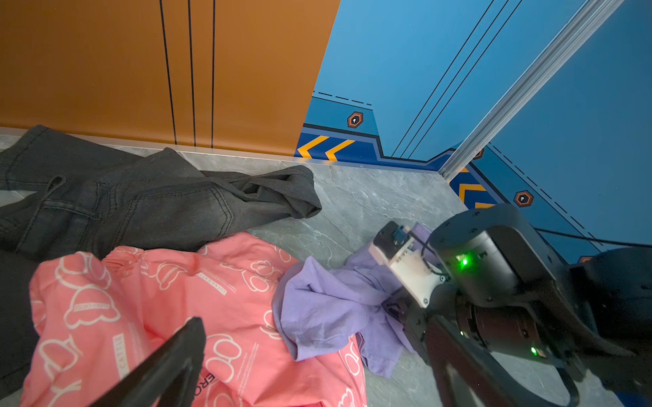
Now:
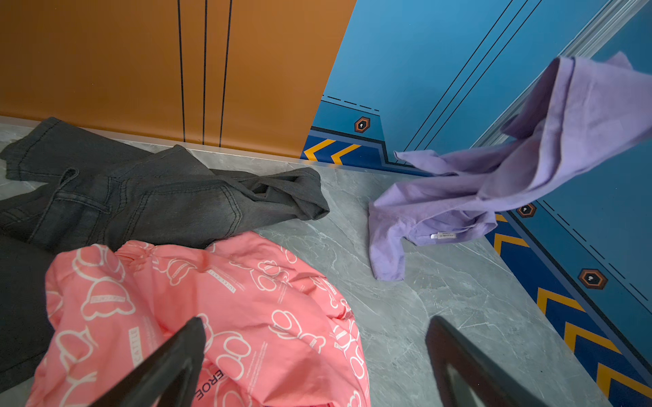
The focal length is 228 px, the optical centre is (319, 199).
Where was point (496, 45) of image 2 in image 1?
[488, 33]
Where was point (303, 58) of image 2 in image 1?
[291, 54]
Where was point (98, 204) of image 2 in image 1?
[87, 210]
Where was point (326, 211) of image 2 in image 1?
[318, 208]
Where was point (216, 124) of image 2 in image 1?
[207, 125]
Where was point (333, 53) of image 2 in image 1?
[321, 48]
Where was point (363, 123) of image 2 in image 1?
[356, 118]
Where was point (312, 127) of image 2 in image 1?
[304, 124]
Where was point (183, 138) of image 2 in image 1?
[174, 141]
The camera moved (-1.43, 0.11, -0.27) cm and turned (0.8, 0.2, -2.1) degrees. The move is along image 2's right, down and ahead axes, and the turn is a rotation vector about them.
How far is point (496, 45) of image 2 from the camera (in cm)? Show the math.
Same point in image 1: (488, 33)
Lens distortion: small, but non-square pixels can throw off triangulation
Depth by eye ≈ 53.1 cm
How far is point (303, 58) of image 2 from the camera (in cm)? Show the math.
Same point in image 1: (291, 54)
Lens distortion: small, but non-square pixels can throw off triangulation
Depth by eye ≈ 44.7 cm
